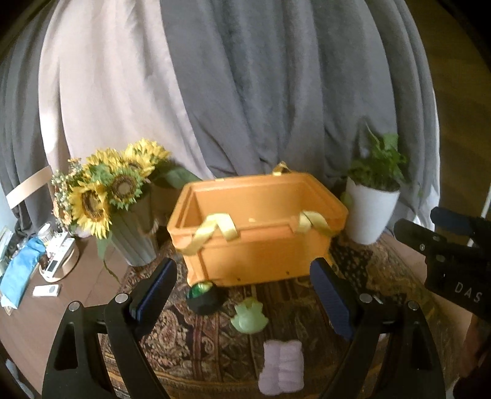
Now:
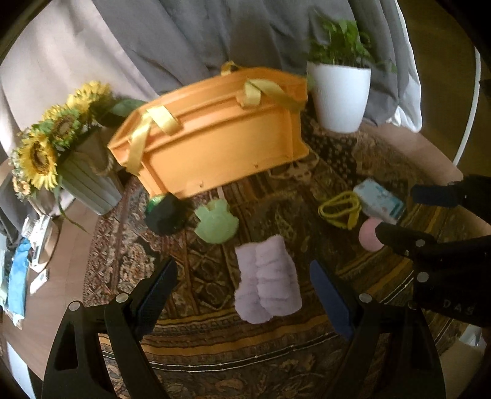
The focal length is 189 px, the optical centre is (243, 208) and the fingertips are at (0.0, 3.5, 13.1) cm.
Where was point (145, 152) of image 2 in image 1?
[202, 247]
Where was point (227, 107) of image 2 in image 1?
[281, 229]
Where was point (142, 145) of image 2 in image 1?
[202, 242]
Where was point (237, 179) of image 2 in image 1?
[269, 281]
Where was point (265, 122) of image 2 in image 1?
[305, 242]
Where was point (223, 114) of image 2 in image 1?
[276, 235]
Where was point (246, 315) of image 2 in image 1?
[265, 391]
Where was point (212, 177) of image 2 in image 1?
[249, 276]
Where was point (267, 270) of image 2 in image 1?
[287, 365]
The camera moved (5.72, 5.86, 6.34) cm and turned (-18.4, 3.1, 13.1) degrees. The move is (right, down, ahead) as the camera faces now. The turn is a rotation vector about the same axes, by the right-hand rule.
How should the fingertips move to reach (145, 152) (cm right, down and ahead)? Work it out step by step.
In image 1: (202, 247)
Lens distortion: too large to triangulate
Depth by eye ≈ 21.8 cm
Right of the camera ≈ -13.0 cm
Down from the camera ≈ -7.5 cm
From the fingertips = (right, down, depth) - fingertips = (-13.0, -7.5, 21.8) - (0.0, 3.5, 13.1) = (-13.0, -11.0, 8.7) cm
If I closed now, would that point be between the fingertips? no
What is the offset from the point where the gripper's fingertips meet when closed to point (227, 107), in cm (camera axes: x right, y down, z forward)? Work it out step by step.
In image 1: (281, 229)
Lens distortion: too large to triangulate
Depth by eye ≈ 21.6 cm
Right of the camera ≈ -2.0 cm
Down from the camera ≈ -12.9 cm
From the fingertips = (right, down, depth) - fingertips = (-2.0, -12.9, 21.6) - (0.0, 3.5, 13.1) = (-2.0, -16.4, 8.5) cm
If I closed now, would that point be between the fingertips? no
